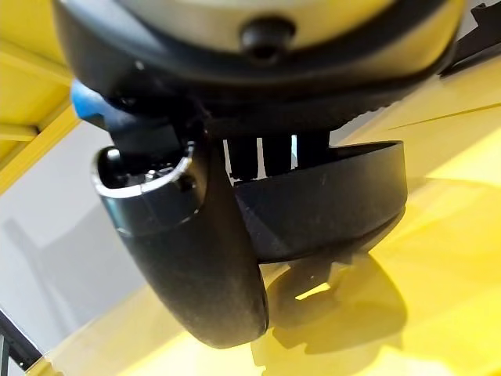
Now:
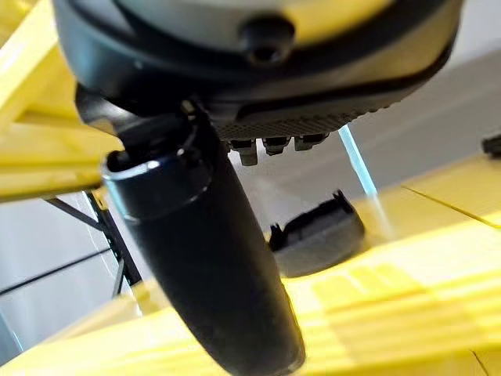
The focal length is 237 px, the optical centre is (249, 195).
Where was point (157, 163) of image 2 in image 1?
moved
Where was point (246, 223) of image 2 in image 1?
on the gripper
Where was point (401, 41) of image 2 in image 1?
on the gripper
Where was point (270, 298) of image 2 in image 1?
on the gripper
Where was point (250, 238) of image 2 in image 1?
on the gripper
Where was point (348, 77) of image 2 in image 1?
on the gripper
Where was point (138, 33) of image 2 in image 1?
on the gripper
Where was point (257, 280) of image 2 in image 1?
on the gripper
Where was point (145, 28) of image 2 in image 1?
on the gripper
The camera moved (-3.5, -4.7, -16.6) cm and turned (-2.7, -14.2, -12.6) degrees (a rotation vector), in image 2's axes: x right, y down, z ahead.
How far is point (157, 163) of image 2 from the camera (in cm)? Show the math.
Match in image 1: it moved, so can't triangulate
Depth ≈ 5.6 cm
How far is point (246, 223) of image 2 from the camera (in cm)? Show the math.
Match in image 1: it moves with the camera, so can't triangulate
Depth ≈ 7.0 cm
